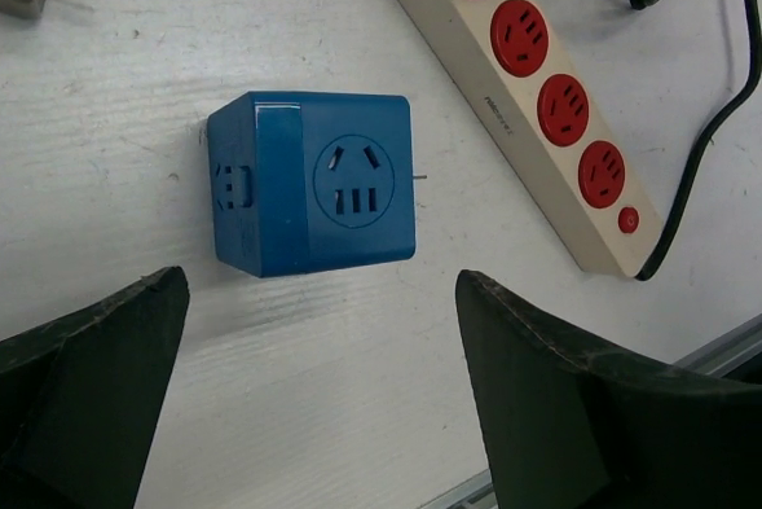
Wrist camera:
If you listed the objects in the order a Hebrew reader scans a line, which comes first, the blue plug or the beige power strip?
Answer:
the beige power strip
To measure how far the beige power strip is from the gripper, holding the tape's zero end at the beige power strip, which way would the tape run as seen from the camera, left or right?
Answer:
left
